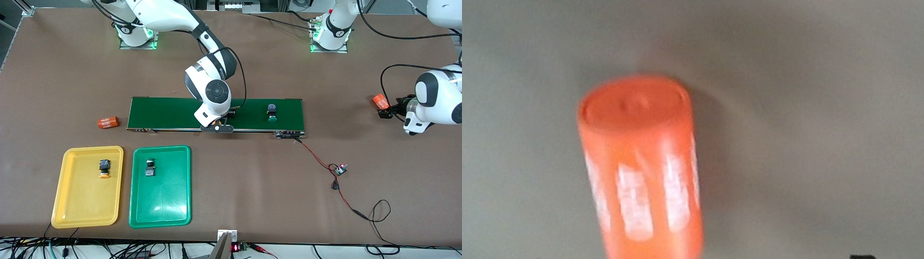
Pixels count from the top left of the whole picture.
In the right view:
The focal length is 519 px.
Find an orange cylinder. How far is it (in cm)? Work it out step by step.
Pixel: (641, 175)
Opposite edges: (591, 186), (697, 176)
Apparent size = sqrt((697 - 591)**2 + (186 - 176)**2) = 106 px
Physical size ~ 4.4 cm
Depth = focal length * physical size / apparent size = 519 * 4.4 / 106 = 21.5 cm
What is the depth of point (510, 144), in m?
0.27
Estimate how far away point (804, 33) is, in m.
0.20
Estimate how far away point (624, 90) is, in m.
0.22
